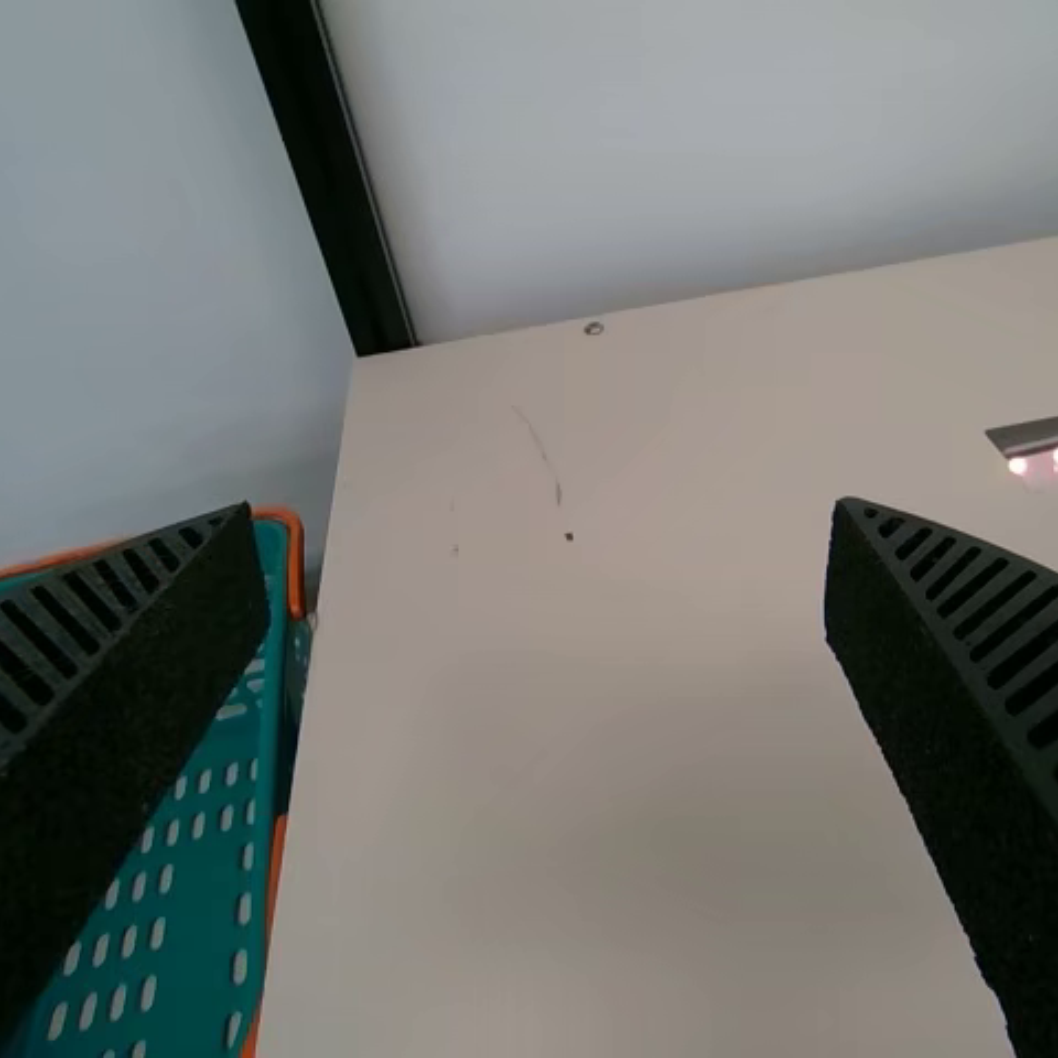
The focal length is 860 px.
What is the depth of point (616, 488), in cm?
46.3
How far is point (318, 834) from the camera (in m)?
0.331
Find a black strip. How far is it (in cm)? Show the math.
Pixel: (322, 192)
Edges: (297, 183), (362, 160)
Span in the image = sqrt((362 - 297)^2 + (183 - 160)^2) = 69 px
Physical span ≈ 4.1 cm
Distance from the camera = focal length * physical span / span in the image = 860 * 4.1 / 69 = 51.1 cm
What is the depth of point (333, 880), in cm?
31.7
